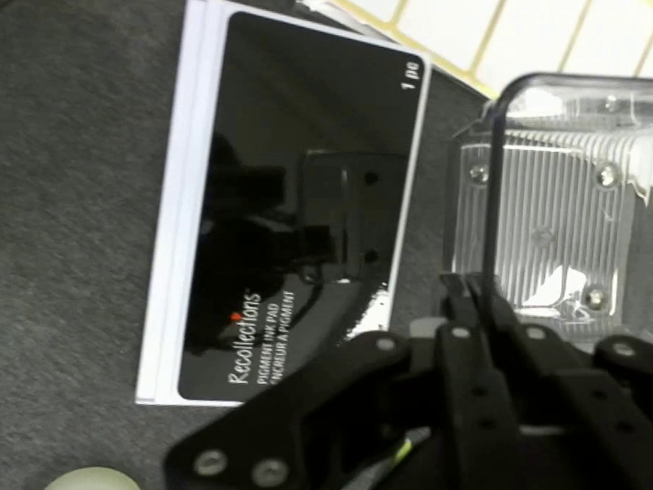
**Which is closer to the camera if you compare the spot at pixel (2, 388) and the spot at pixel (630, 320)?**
the spot at pixel (630, 320)

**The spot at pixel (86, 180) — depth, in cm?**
26.3 cm

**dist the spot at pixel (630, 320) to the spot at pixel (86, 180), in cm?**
25.6 cm

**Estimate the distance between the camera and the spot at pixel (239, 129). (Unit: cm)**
26.5 cm

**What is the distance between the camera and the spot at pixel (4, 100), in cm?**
25.2 cm

